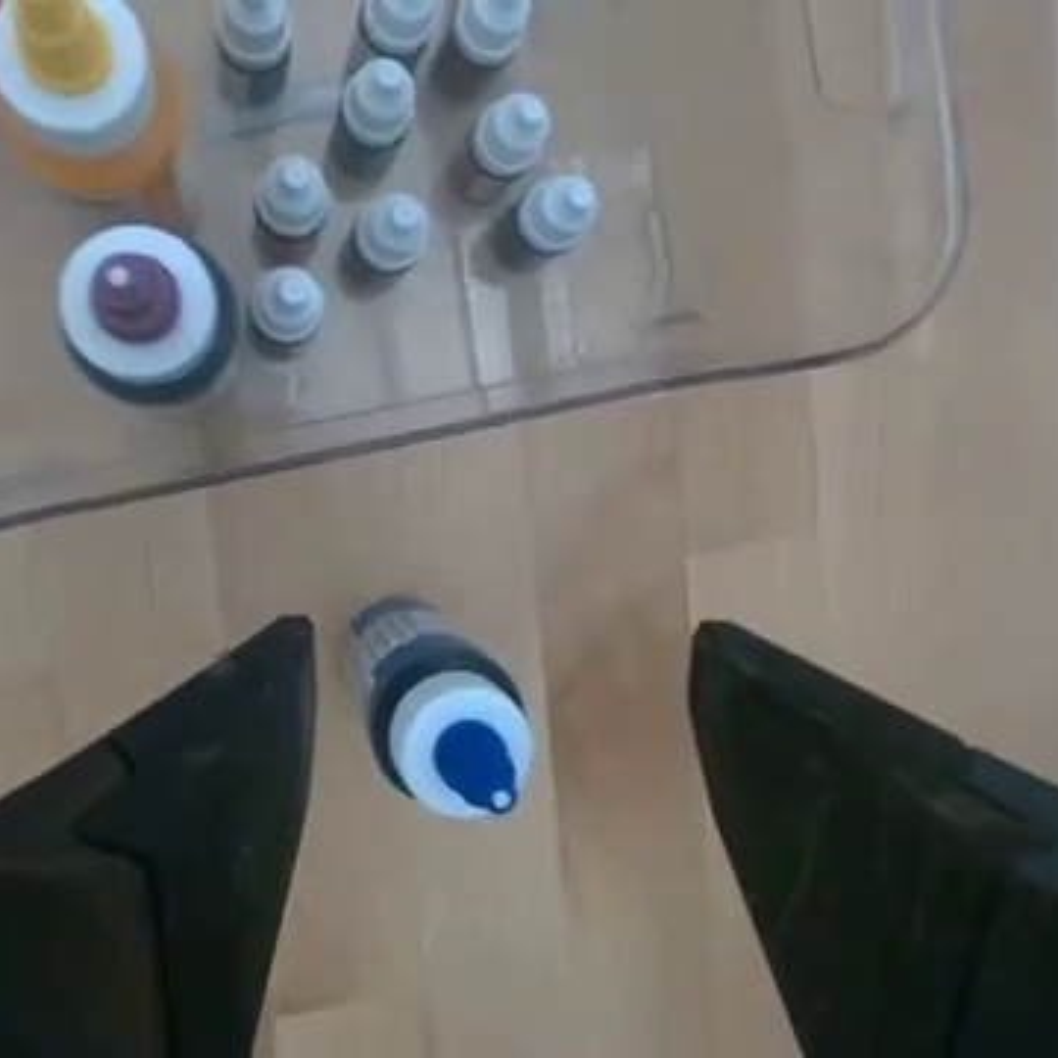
- object width the white cap at [295, 195]: 0.018 m
- the white cap at [295, 195] vs the yellow-capped orange bottle at [86, 83] closest: the yellow-capped orange bottle
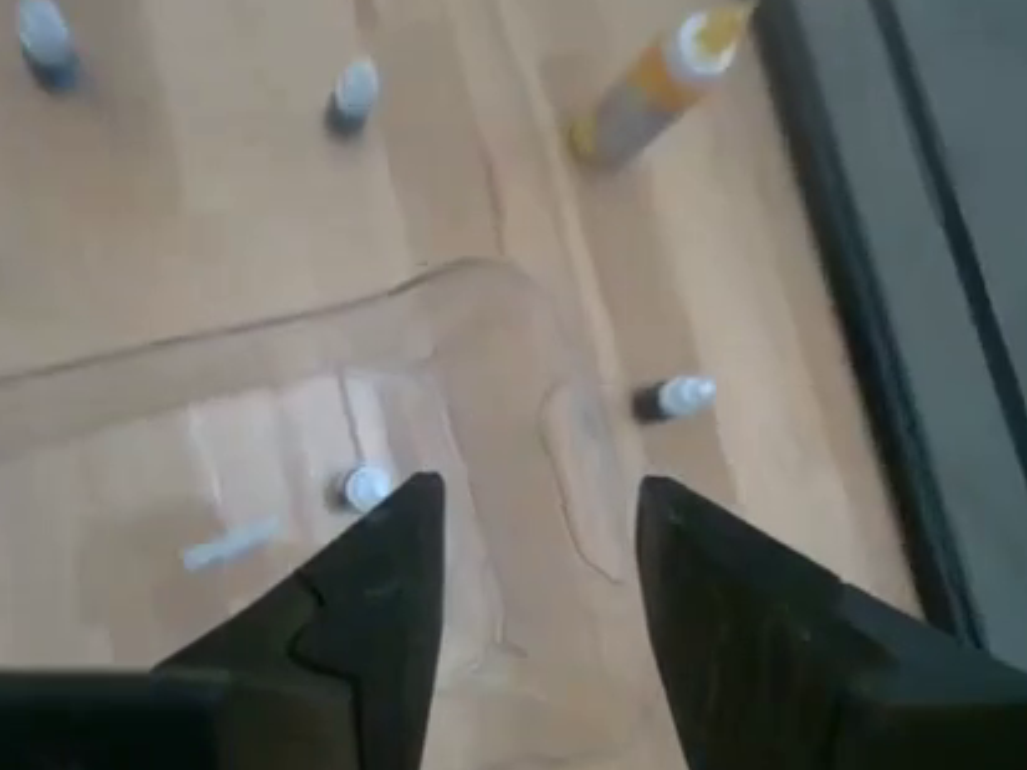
- object width the bottle at [685, 60]: 0.032 m
